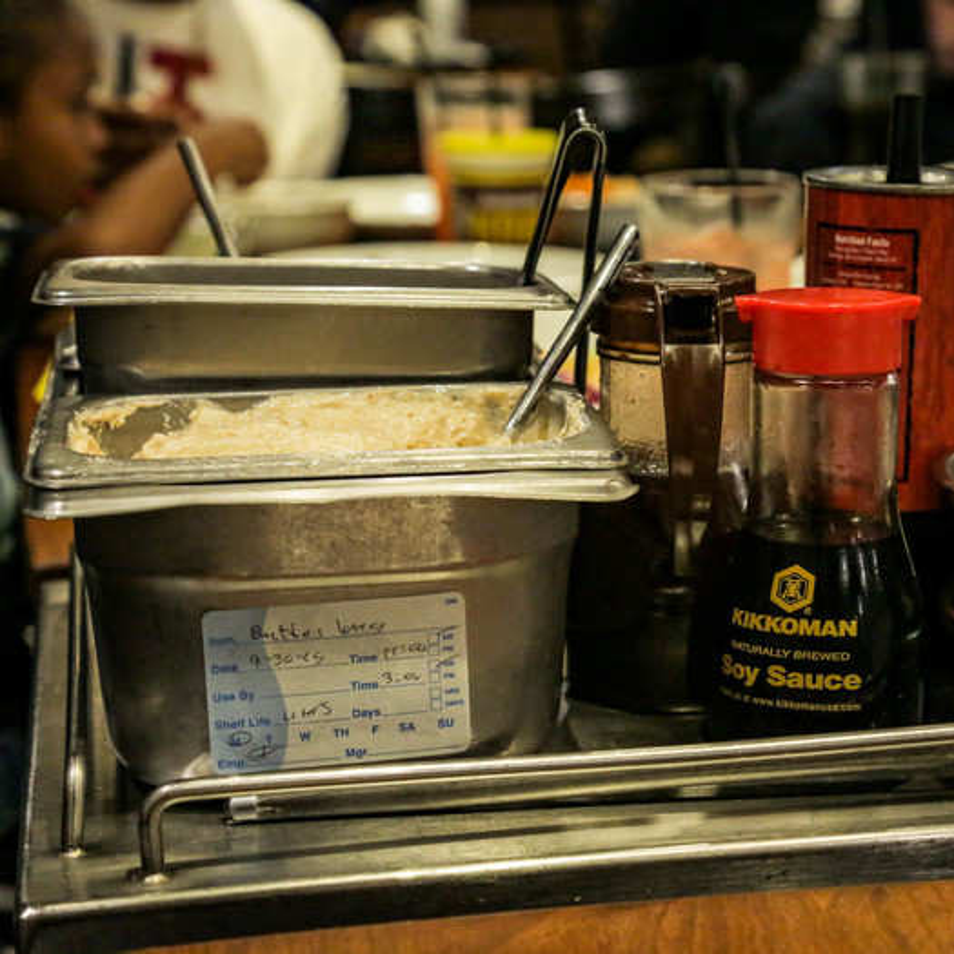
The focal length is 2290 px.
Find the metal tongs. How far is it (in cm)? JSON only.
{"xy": [551, 202], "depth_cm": 76.1}
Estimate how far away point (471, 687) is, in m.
0.678
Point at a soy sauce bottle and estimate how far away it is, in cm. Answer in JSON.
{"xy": [820, 527], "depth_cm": 69.8}
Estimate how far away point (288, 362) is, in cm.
77.8
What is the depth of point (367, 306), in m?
0.765
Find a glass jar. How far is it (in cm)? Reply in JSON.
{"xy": [673, 477], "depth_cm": 71.7}
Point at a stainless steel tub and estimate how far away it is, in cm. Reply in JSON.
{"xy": [322, 598], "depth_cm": 65.7}
